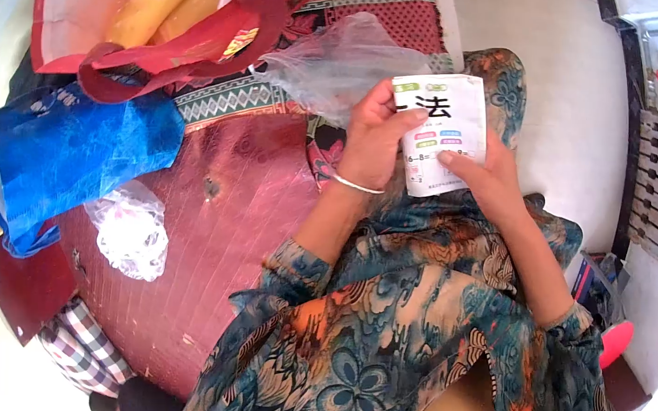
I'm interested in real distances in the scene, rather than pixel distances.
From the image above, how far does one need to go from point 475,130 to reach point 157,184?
1.896ft

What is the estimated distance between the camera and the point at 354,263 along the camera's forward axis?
12.26 inches

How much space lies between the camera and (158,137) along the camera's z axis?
42.8 cm

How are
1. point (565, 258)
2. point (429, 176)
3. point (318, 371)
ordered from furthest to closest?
point (565, 258), point (429, 176), point (318, 371)

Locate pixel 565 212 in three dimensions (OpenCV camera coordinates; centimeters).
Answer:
(92.0, 0.0, 84.0)

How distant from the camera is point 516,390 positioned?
0.140 m

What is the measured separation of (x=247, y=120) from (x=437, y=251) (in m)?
0.362

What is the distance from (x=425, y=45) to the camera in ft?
1.212

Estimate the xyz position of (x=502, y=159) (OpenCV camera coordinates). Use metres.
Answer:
(0.171, -0.051, 0.246)

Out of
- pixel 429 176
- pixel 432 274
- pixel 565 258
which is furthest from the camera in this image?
pixel 565 258

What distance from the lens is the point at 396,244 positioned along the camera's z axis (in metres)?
0.302

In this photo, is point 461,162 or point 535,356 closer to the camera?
point 535,356

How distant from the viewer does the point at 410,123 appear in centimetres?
26.3

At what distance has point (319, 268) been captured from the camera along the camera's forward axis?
312mm

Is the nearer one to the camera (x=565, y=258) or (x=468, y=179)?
(x=468, y=179)

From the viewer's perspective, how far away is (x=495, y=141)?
0.835 ft

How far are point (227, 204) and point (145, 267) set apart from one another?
0.742 ft

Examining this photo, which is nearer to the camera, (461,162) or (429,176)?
(461,162)

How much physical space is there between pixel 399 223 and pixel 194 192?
39.7cm

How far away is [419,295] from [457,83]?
19.2cm

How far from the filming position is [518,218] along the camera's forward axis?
0.807ft

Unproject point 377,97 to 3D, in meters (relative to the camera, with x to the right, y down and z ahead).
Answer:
(0.046, -0.109, 0.270)

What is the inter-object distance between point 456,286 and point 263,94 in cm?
39.6
